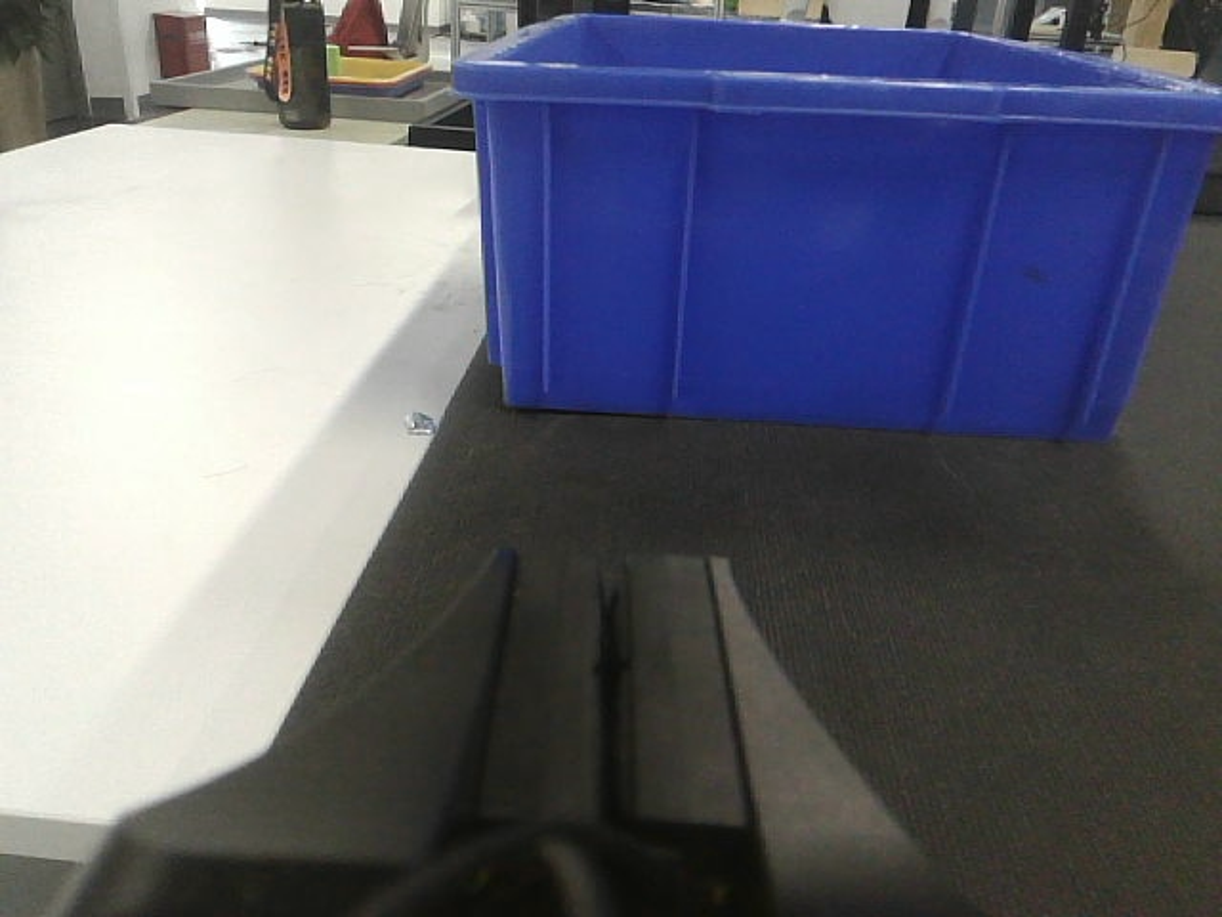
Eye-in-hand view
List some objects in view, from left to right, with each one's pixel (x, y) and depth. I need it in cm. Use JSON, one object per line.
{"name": "gray tray", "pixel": [231, 88], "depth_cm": 127.5}
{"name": "black cylindrical bottle", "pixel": [300, 50], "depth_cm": 112.6}
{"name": "blue plastic bin", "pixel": [690, 216], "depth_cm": 44.3}

